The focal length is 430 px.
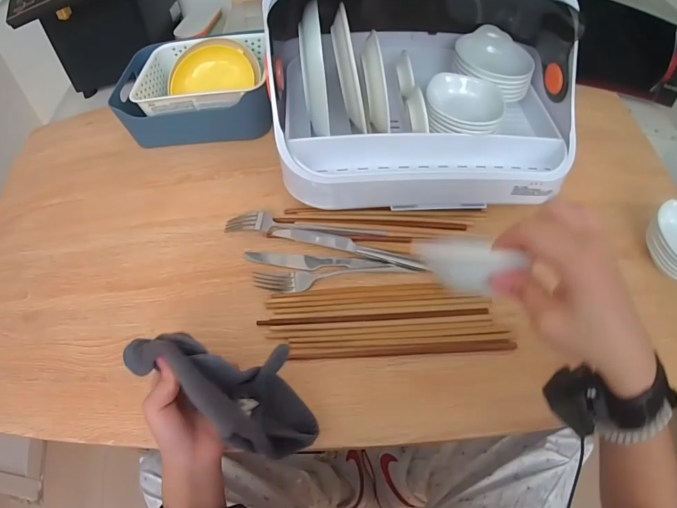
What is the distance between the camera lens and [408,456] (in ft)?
2.669

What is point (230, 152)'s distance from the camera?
59.8 cm

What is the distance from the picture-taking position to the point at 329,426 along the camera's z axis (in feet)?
1.234

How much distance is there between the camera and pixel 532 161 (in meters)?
0.519

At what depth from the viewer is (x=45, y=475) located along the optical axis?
3.422 feet

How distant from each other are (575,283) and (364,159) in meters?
0.341

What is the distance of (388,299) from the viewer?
44.9 centimetres

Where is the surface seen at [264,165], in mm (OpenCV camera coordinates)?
(-101, -124, 575)

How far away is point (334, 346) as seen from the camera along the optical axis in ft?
1.376

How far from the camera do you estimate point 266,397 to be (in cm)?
34.9

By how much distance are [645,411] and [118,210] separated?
0.639 meters

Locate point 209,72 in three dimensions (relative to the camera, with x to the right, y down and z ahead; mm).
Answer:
(-191, -286, 592)

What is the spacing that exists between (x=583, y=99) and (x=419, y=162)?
1.320 ft

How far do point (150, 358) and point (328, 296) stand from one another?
7.99 inches

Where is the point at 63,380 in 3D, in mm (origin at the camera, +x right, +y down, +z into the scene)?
(-320, 138, 403)

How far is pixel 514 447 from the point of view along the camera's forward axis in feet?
1.833
